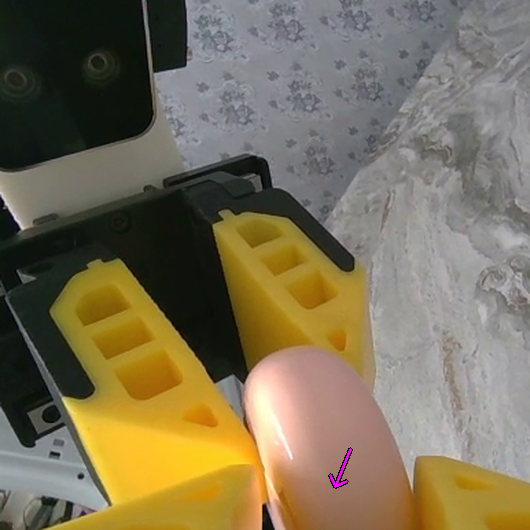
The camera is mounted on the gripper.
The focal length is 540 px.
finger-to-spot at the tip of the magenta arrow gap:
0.013 m
